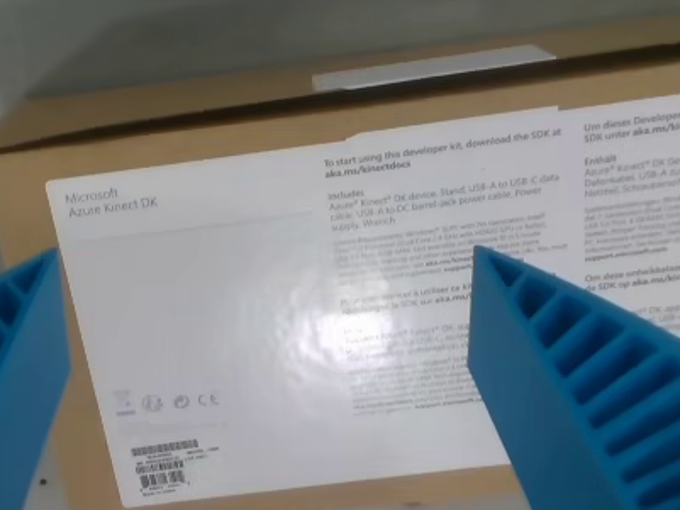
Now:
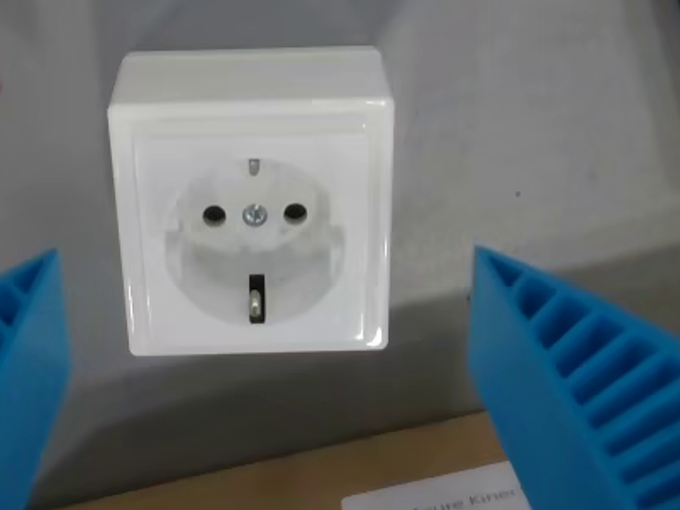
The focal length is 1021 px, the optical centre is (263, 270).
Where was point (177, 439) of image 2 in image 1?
[177, 43]
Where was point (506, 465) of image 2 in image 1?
[447, 58]
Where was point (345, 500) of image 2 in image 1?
[314, 76]
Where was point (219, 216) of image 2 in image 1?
out of view
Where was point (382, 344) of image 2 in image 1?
out of view
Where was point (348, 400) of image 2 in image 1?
[324, 23]
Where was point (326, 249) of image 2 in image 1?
out of view
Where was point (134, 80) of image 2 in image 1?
out of view
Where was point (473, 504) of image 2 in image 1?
[419, 70]
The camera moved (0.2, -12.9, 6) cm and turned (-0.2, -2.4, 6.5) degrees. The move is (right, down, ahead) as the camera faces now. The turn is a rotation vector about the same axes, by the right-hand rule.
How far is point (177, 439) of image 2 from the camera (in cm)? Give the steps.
Match in image 1: (177, 43)
Lens distortion: small
Corrected for the turn = (177, 43) rotated by (0.2, 2.4, -6.5) degrees = (195, 49)
Disparity in y = 49 − 439 = -390 px
Pixels from centre = 49 − 270 = -221 px
Depth = (focal length × move down − pixels from centre × move ahead) ÷ disparity = (1021 × (-12.9) − (-221) × 6) ÷ (-390) = (-13170.9 − (-1326)) ÷ (-390) = -11844.9 ÷ (-390) = 30.4 cm
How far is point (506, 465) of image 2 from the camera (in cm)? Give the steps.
Match in image 1: (447, 58)
Lens distortion: small
Corrected for the turn = (447, 58) rotated by (0.2, 2.4, -6.5) degrees = (466, 30)
Disparity in y = 30 − 465 = -435 px
Pixels from centre = 30 − 270 = -240 px
Depth = (focal length × move down − pixels from centre × move ahead) ÷ disparity = (1021 × (-12.9) − (-240) × 6) ÷ (-435) = (-13170.9 − (-1440)) ÷ (-435) = -11730.9 ÷ (-435) = 27.0 cm
